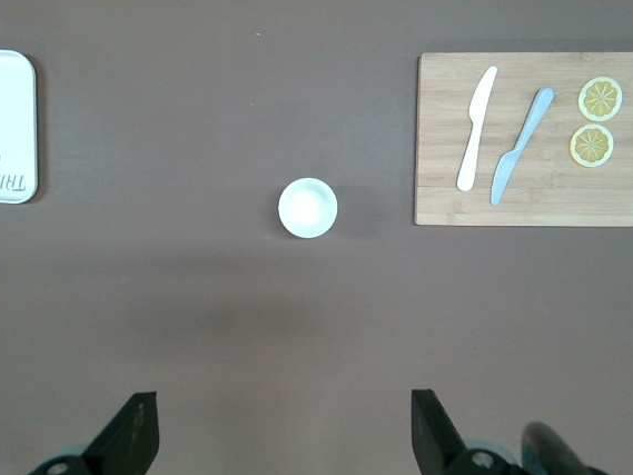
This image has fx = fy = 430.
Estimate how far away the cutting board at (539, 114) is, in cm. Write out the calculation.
True size ≈ 23.9 cm
Edges: (539, 224), (540, 53)
Size in pixels = √((540 − 539)² + (224 − 53)²) = 171 px
Depth = focal length × true size / size in pixels = 430 × 23.9 / 171 = 60.1 cm
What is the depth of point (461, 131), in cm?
60.5
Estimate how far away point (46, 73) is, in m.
0.627
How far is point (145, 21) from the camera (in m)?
0.614
